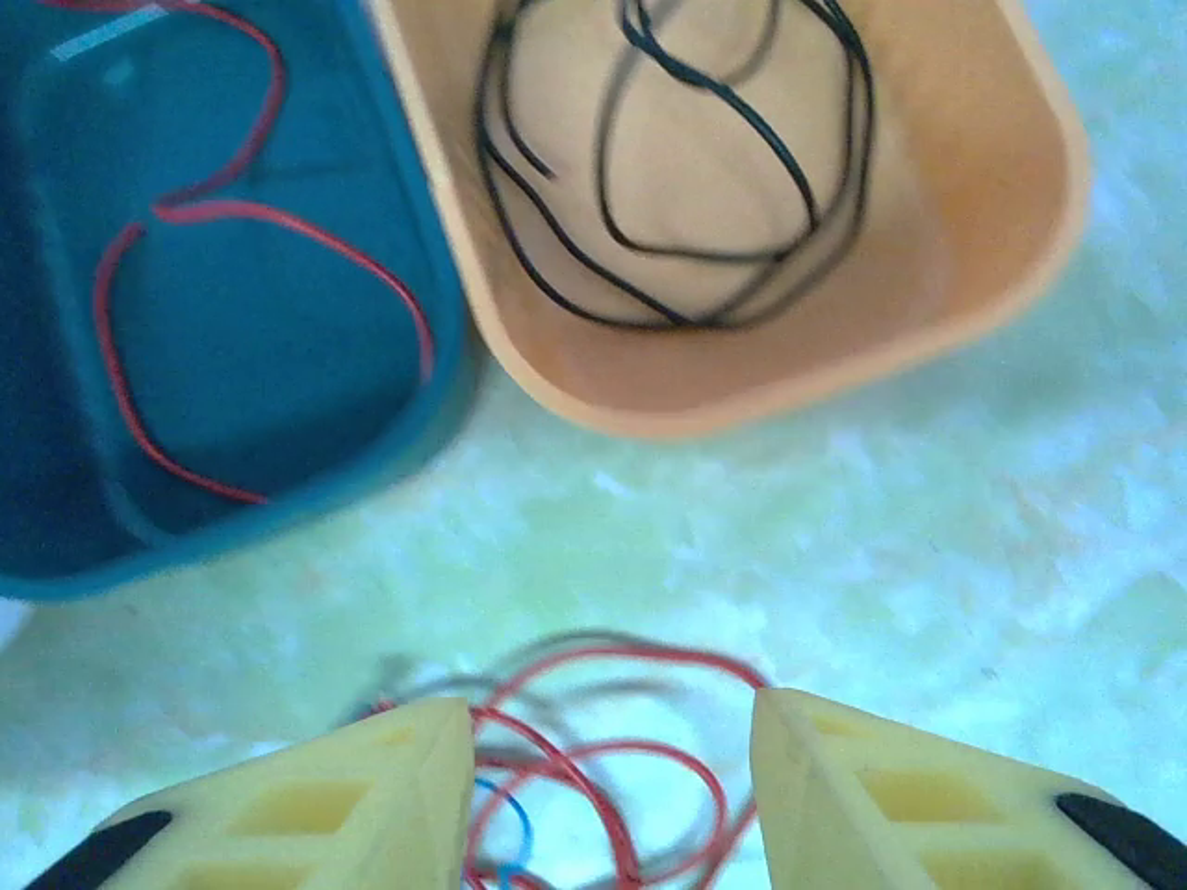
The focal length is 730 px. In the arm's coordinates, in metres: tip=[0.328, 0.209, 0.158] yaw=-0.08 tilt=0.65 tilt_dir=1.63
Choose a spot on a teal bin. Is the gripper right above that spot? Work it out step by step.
Teal bin: pixel (269, 356)
Going straight down, the gripper lands at: (660, 649)
Gap right in the image ≈ -0.135 m
Gap up in the image ≈ 0.105 m
Image right, in the arm's axes = (cos(yaw), sin(yaw)) = (cos(-0.08), sin(-0.08)) = (0.997, -0.080)
Image up, in the arm's axes = (-sin(yaw), cos(yaw)) = (0.080, 0.997)
Move = gap right * image right + gap up * image up = -0.135 * (0.997, -0.080) + 0.105 * (0.080, 0.997) = (-0.126, 0.115) m
Goal = tip + move = (0.328, 0.209) + (-0.126, 0.115) = (0.202, 0.324) m
Distance to move = sqrt((-0.126)^2 + 0.115^2) = 0.171 m
Lined up (within 0.02 m)? 0.171 >= 0.02, so no
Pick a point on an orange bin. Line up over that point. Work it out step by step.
Orange bin: pixel (978, 175)
Going straight down, the gripper lands at: (660, 649)
Gap right in the image ≈ 0.104 m
Gap up in the image ≈ 0.140 m
Image right, in the arm's axes = (cos(yaw), sin(yaw)) = (cos(-0.08), sin(-0.08)) = (0.997, -0.080)
Image up, in the arm's axes = (-sin(yaw), cos(yaw)) = (0.080, 0.997)
Move = gap right * image right + gap up * image up = 0.104 * (0.997, -0.080) + 0.140 * (0.080, 0.997) = (0.115, 0.131) m
Goal = tip + move = (0.328, 0.209) + (0.115, 0.131) = (0.443, 0.340) m
Distance to move = sqrt(0.115^2 + 0.131^2) = 0.174 m
Lined up already (within 0.02 m)? 0.174 >= 0.02, so no
